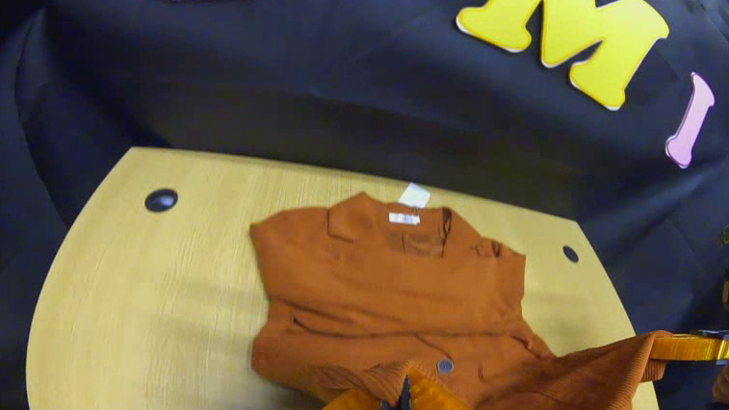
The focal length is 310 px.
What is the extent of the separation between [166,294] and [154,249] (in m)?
0.083

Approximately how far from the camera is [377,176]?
56.2 cm

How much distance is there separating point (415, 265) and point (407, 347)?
138mm

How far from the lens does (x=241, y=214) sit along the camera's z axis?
43.6 cm

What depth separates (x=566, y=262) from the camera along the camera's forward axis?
0.552 meters

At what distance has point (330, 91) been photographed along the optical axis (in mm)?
415

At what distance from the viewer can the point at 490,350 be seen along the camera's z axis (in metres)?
0.346

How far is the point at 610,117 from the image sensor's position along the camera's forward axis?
0.380 m

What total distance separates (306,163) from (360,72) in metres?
0.217

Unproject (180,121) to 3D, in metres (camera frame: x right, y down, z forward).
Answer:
(-0.317, -0.174, 0.446)

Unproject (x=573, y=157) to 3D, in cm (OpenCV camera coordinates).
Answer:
(37.7, -11.6, 46.9)

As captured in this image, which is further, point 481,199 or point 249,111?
point 481,199

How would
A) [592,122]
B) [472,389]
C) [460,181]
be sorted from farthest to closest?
[460,181] > [592,122] > [472,389]

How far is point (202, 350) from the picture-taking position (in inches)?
10.90

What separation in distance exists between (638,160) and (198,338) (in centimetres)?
81.9

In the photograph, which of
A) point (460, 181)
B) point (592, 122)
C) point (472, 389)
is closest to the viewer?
point (472, 389)

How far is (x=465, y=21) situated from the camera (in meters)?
0.304

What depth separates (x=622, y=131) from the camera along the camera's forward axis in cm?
39.5

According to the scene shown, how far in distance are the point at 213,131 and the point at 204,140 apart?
0.106ft

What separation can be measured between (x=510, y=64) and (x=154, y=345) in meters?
0.598

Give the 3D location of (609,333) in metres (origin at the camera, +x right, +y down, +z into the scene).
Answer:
(0.504, 0.282, 0.433)

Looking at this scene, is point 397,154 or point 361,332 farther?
point 397,154
